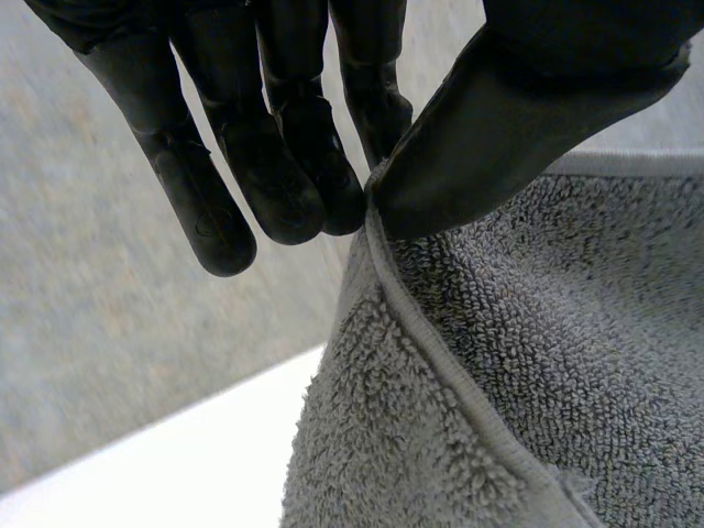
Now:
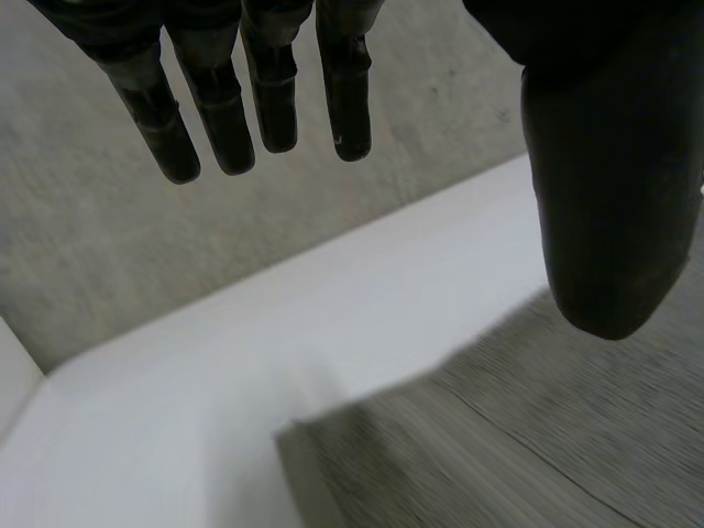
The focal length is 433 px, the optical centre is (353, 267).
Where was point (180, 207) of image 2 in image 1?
[118, 338]
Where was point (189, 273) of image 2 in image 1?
[123, 406]
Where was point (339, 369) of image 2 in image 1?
out of view
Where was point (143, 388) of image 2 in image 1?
out of view
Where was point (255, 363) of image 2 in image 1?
out of view
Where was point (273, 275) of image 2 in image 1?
[211, 408]
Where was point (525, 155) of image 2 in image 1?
hidden
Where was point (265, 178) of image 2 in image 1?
[209, 307]
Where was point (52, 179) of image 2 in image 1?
out of view
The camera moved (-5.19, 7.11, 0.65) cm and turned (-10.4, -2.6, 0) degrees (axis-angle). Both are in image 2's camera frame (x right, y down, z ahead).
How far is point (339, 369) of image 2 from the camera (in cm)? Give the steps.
Match in image 1: out of view, so can't triangulate
Estimated depth ~ 34.4 cm
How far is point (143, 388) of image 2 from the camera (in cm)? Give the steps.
Match in image 1: out of view, so can't triangulate
Estimated depth ~ 42.2 cm
